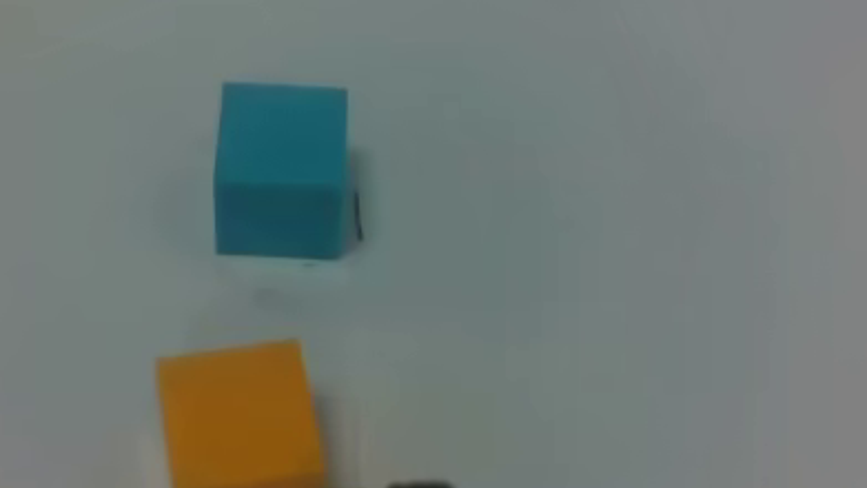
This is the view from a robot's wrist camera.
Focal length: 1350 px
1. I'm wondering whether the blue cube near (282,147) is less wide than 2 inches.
Yep.
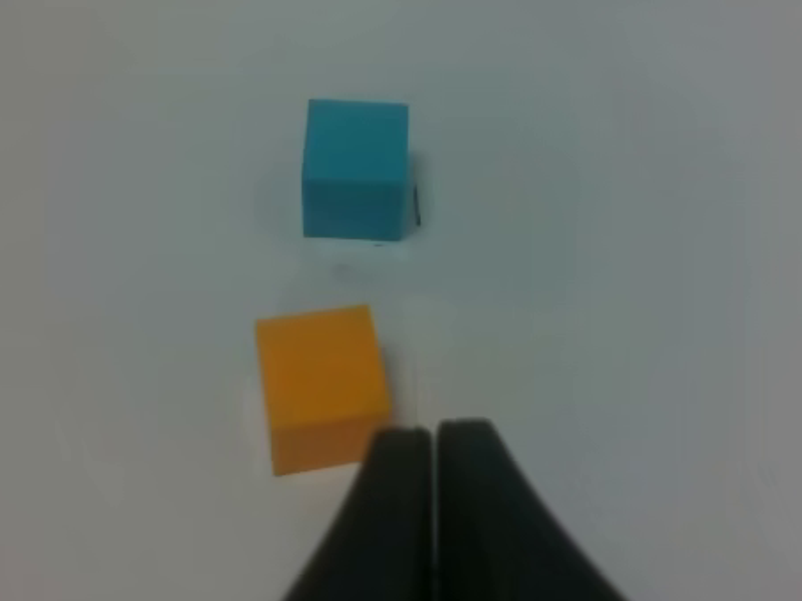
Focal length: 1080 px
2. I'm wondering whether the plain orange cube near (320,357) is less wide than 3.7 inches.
Yep.
